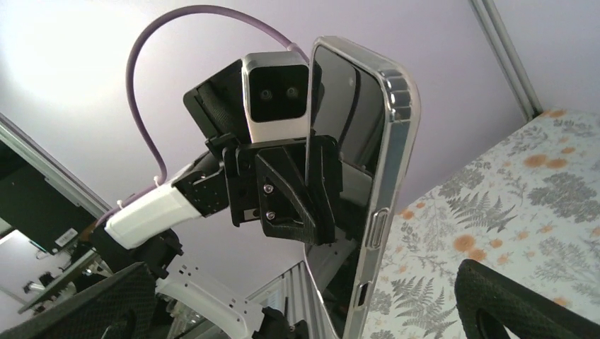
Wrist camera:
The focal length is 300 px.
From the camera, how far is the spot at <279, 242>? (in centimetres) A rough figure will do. 87
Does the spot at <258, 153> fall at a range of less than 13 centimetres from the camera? no
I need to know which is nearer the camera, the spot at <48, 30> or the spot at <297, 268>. spot at <48, 30>
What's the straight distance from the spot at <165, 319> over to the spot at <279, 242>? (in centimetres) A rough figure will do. 87
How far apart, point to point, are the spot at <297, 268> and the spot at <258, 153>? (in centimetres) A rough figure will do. 73
